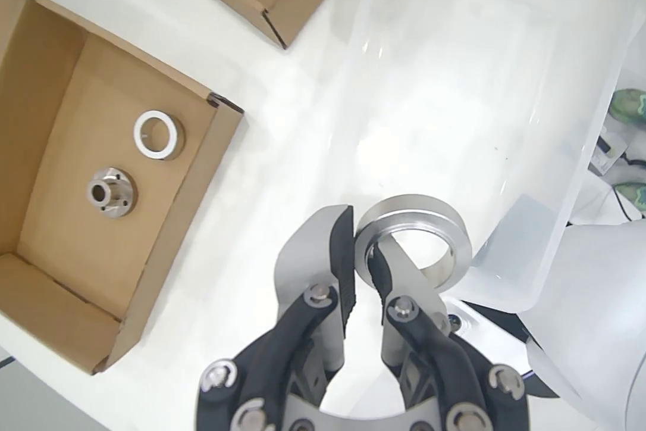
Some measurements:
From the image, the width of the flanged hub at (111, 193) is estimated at 5 cm.
